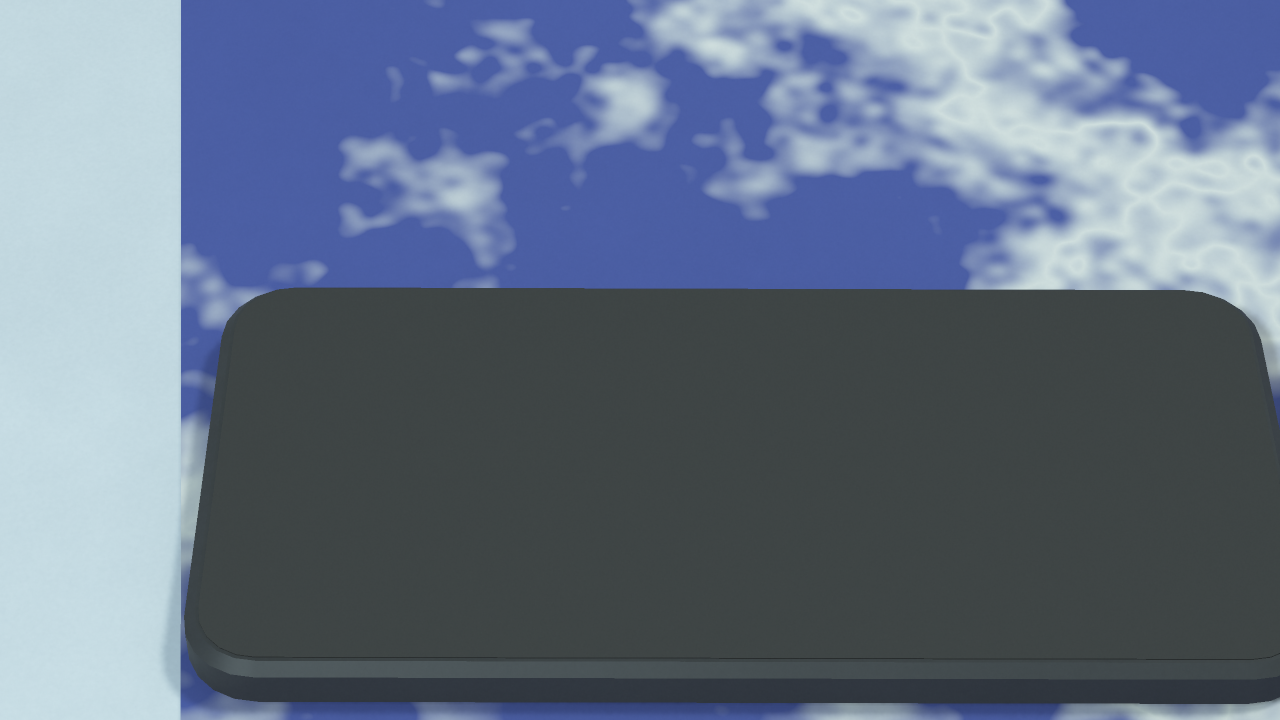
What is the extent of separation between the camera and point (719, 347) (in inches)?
16.61

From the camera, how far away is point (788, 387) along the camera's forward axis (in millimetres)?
417

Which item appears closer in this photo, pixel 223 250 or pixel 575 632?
pixel 575 632

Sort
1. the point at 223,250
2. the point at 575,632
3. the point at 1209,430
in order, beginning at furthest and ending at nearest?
1. the point at 223,250
2. the point at 1209,430
3. the point at 575,632

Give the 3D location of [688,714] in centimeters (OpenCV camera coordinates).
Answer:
(0.6, 4.6, 38.7)

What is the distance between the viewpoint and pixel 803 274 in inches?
17.49

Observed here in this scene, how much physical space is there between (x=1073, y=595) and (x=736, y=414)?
0.176ft

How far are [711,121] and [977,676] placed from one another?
0.119 metres

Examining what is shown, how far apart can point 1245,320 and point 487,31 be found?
0.435 ft

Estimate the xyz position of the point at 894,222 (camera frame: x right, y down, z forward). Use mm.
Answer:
(38, -21, 452)

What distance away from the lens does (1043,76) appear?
0.476m

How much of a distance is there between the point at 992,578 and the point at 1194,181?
9.5 cm

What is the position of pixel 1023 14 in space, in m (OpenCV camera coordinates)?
(0.062, -0.056, 0.487)

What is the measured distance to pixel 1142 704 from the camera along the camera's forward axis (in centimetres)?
38.9

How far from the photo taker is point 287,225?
451 mm

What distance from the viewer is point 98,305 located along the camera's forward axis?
1.441 feet

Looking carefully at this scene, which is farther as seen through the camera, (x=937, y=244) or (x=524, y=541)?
(x=937, y=244)

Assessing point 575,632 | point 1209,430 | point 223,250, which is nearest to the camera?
point 575,632

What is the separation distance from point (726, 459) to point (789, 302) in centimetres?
3.2

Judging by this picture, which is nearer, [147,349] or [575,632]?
[575,632]

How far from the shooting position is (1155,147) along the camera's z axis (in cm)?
46.4

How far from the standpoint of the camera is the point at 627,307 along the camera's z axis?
0.427 metres

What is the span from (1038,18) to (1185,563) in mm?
123
